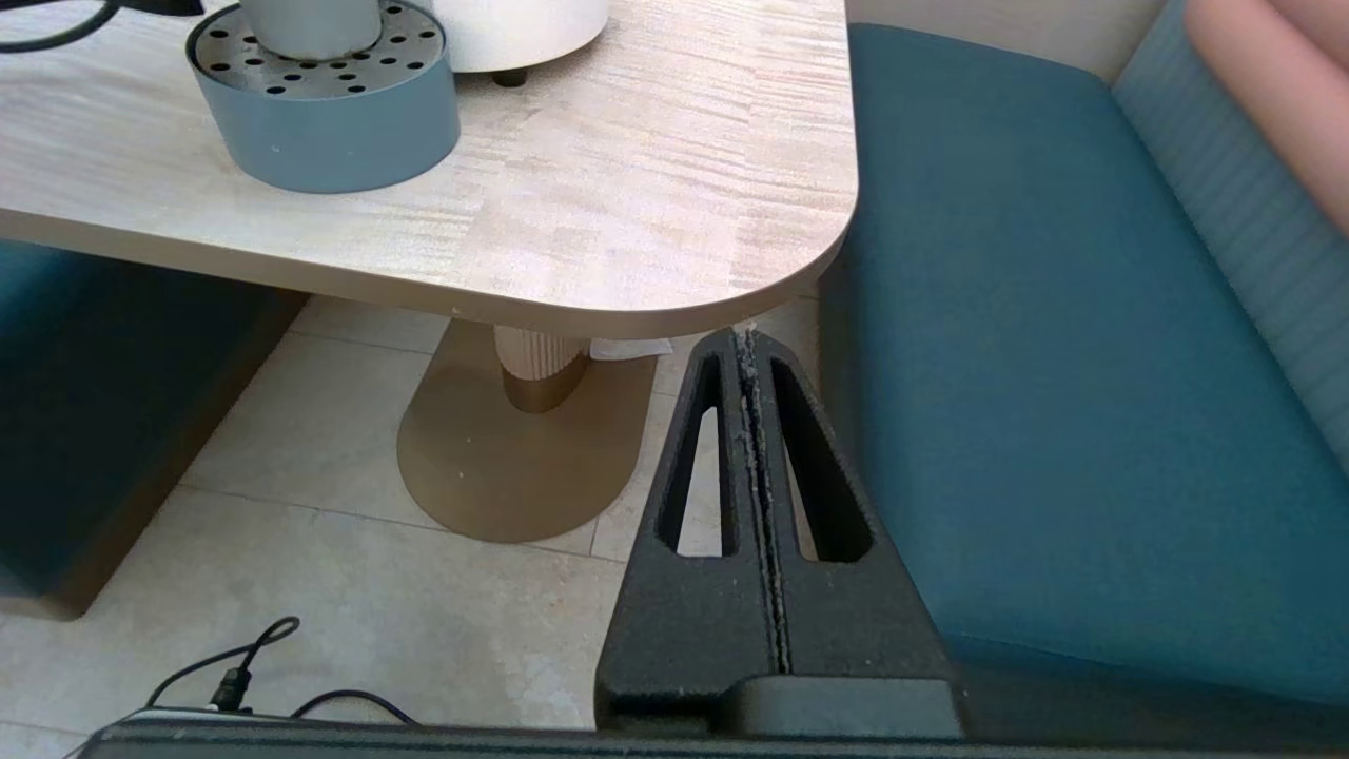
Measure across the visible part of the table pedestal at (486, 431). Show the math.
Real span ≈ 38.8 cm
Edge pixels: (405, 415), (635, 460)
Span in pixels = √((635 − 405)² + (460 − 415)²) = 234 px
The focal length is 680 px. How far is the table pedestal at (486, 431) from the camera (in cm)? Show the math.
Depth = focal length × real span / span in pixels = 680 × 38.8 / 234 = 112.8 cm
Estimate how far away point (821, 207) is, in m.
0.383
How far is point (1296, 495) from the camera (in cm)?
69.5
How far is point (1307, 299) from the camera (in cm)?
83.3
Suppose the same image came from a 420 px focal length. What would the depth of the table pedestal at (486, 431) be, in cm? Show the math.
Depth = focal length × real span / span in pixels = 420 × 38.8 / 234 = 69.6 cm
